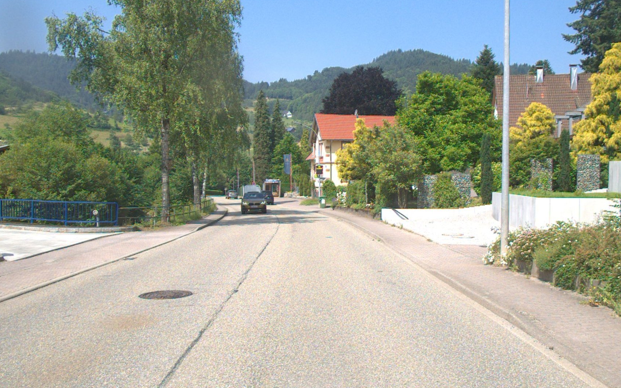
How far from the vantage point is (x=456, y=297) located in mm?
8983

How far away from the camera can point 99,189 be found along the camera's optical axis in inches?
1447

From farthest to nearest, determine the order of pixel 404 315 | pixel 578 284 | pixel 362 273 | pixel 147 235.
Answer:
pixel 147 235, pixel 362 273, pixel 578 284, pixel 404 315

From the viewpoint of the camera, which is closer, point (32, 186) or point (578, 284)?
point (578, 284)

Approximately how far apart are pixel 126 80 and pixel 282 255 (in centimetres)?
1431

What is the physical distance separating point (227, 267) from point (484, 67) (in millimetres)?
70623

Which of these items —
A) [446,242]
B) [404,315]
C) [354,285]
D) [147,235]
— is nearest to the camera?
[404,315]

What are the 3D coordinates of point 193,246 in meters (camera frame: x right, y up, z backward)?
(-3.57, -1.51, -18.02)

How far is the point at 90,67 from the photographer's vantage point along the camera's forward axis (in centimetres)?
2551

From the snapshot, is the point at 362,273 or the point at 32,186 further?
the point at 32,186

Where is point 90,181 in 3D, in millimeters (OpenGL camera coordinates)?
(-13362, 752, -36104)

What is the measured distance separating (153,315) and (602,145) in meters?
29.1

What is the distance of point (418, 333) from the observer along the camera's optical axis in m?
6.56

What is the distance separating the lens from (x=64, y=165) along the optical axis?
35137 millimetres

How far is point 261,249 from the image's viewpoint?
53.0ft

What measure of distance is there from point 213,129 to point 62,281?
27806 millimetres

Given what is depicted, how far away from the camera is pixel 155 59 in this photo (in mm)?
26061

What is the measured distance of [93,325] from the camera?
7.07m

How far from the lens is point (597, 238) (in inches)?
331

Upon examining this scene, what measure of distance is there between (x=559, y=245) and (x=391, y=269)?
3.86 m

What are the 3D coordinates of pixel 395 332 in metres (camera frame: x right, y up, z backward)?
(0.96, -1.48, -6.61)

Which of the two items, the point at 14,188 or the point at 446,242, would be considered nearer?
the point at 446,242

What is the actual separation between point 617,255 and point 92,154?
126 feet
